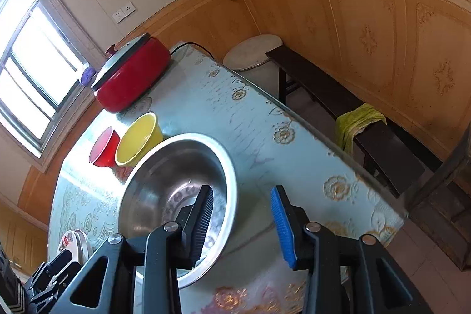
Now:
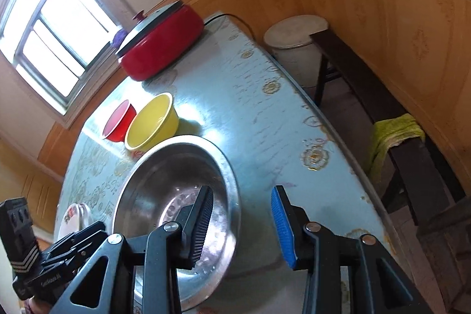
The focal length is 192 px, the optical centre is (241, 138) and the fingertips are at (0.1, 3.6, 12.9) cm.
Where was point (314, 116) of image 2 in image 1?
[277, 107]
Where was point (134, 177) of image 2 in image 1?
[131, 184]
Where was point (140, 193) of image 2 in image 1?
[138, 197]
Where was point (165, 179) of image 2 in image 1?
[161, 181]
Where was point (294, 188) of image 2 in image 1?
[272, 161]
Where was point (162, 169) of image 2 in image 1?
[157, 171]
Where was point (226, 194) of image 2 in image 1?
[221, 177]
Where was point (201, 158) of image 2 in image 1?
[194, 152]
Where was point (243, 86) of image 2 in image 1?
[215, 98]
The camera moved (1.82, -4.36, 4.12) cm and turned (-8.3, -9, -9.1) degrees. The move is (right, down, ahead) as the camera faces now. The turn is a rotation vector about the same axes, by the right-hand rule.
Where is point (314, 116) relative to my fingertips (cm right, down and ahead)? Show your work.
In image 1: (277, 107)
Lens distortion: small
With the camera's turn undone = (277, 107) rotated by (8.3, 9, 9.1) degrees = (318, 85)
Disparity in y = 85 - 116 = -31 px
Pixels from centre = 85 - 138 = -53 px
Depth = (focal length * move down - pixels from centre * move ahead) / disparity = (192 * (-4.36) - (-53) * 4.12) / (-31) = (-837.12 - (-218.36)) / (-31) = -618.76 / (-31) = 20.0 cm
Right of the camera ≈ 8.0 cm
Down from the camera ≈ -2.5 cm
From the fingertips = (right, down, depth) - fingertips = (8.0, -2.5, 20.0) - (0.1, 3.6, 12.9) = (7.9, -6.1, 7.1) cm
Would the fingertips close on that exact spot? no
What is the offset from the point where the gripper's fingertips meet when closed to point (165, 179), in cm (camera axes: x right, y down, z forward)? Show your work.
In image 1: (161, 181)
Lens distortion: small
With the camera's turn undone = (161, 181) rotated by (8.3, 9, 9.1) degrees = (192, 141)
Disparity in y = 141 - 179 = -38 px
Pixels from centre = 141 - 138 = 3 px
Depth = (focal length * move down - pixels from centre * move ahead) / disparity = (192 * (-4.36) - 3 * 4.12) / (-38) = (-837.12 - 12.36) / (-38) = -849.48 / (-38) = 22.4 cm
Right of the camera ≈ -9.6 cm
Down from the camera ≈ 5.1 cm
From the fingertips = (right, down, depth) - fingertips = (-9.6, 5.1, 22.4) - (0.1, 3.6, 12.9) = (-9.7, 1.5, 9.5) cm
Would the fingertips close on that exact spot? no
